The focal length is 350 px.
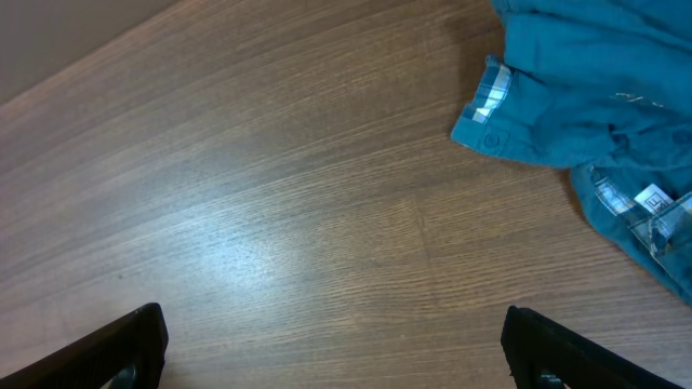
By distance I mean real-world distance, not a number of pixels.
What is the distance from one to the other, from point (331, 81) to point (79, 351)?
0.30 metres

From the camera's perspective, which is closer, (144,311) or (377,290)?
(144,311)

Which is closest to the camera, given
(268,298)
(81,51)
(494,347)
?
(494,347)

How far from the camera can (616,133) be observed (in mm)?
231

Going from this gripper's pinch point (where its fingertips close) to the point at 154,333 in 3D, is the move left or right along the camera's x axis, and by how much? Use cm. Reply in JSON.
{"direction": "left", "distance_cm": 4.8}

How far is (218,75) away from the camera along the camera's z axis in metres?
0.37

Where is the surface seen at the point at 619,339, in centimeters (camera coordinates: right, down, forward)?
(19.6, 10.4, 24.6)

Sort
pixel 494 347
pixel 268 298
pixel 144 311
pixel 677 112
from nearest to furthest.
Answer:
pixel 144 311, pixel 677 112, pixel 494 347, pixel 268 298

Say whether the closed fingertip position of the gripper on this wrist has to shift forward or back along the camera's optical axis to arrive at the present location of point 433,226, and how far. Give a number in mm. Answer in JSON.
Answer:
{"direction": "forward", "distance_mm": 196}

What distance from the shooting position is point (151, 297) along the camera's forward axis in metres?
0.38

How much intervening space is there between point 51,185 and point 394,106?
0.44 metres

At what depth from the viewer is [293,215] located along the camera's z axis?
332mm

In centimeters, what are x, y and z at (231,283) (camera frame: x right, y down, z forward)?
(-11.0, 9.0, 34.9)

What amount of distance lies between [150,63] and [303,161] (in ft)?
0.75

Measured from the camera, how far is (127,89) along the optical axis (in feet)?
1.34

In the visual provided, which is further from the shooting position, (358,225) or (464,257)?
(358,225)

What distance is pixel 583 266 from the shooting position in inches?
10.05

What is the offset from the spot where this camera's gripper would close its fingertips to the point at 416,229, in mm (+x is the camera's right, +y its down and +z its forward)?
(63, -5, 200)

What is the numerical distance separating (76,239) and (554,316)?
51.0cm

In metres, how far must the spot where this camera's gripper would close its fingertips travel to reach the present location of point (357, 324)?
0.23

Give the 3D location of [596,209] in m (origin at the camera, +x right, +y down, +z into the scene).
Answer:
(0.180, 0.011, 0.246)

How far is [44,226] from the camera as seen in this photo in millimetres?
441

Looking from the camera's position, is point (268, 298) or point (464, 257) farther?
point (268, 298)

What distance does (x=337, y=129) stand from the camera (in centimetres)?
32.2

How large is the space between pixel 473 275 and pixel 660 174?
139 mm

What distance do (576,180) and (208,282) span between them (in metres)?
0.34

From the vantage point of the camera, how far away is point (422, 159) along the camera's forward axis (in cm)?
29.7
